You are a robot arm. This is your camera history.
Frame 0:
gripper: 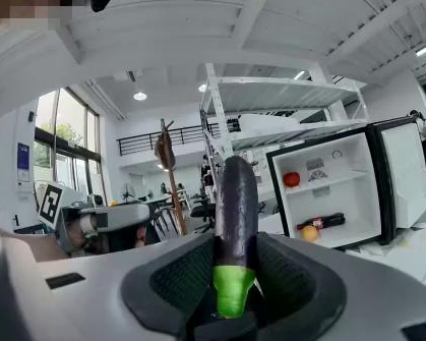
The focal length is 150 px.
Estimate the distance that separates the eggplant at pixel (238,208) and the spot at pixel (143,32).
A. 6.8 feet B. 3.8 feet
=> A
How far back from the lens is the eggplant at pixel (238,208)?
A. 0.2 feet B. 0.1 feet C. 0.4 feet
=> C
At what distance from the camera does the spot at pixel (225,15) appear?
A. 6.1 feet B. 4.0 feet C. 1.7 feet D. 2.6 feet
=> B
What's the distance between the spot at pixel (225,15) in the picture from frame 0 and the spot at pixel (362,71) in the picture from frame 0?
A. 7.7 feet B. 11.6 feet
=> B
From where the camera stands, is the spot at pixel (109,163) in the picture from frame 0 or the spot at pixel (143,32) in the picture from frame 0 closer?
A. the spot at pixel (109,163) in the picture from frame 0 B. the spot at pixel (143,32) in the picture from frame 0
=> B
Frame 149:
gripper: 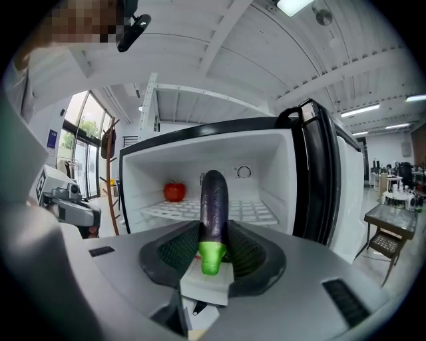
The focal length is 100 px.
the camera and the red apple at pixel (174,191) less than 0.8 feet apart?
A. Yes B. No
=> B
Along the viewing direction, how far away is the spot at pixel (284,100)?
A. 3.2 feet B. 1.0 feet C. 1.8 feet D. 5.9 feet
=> D
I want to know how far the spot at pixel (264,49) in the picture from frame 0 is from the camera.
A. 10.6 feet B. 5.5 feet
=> B
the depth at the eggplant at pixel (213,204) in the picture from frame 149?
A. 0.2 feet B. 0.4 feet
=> B
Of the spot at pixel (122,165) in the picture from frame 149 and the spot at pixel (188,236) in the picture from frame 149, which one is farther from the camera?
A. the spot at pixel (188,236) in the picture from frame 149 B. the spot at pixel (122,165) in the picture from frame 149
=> B
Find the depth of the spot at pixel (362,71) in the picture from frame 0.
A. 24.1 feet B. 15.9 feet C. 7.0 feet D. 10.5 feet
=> C
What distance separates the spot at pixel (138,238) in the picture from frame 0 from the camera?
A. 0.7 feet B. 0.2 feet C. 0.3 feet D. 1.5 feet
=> A
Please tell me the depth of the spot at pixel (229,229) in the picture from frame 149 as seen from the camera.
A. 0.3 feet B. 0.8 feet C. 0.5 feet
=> A
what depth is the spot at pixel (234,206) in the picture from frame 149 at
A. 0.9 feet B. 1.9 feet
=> A
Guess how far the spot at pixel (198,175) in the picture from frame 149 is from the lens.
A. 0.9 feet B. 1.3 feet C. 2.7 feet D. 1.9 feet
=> B
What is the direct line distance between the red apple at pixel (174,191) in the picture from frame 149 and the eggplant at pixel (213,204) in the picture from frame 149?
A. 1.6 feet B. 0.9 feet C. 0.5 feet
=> B
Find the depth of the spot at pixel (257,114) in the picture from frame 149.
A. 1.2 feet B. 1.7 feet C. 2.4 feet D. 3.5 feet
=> D
